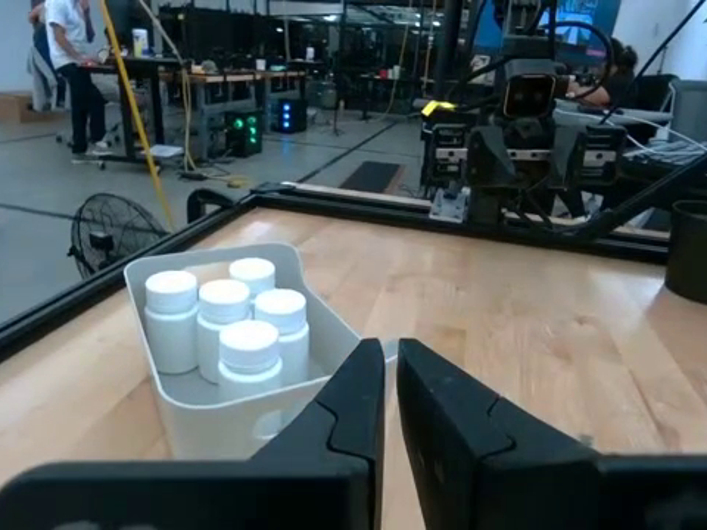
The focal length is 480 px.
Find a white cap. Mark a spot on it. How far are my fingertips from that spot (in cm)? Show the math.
Where the fingertips would meet: pixel (386, 354), depth ≈ 11.0 cm
White cap: pixel (173, 284), depth ≈ 34.8 cm
Forward = object depth - fingertip depth = 34.8 - 11.0 = 23.8 cm
Right of the fingertips ≈ -13.4 cm
Down from the fingertips ≈ -0.9 cm
Straight-line distance = √(forward² + right² + down²) = √(23.8² + (-13.4)² + (-0.9)²) = 27.3 cm
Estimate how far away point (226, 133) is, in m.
5.10
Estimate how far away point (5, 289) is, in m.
2.28
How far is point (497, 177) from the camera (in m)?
0.46
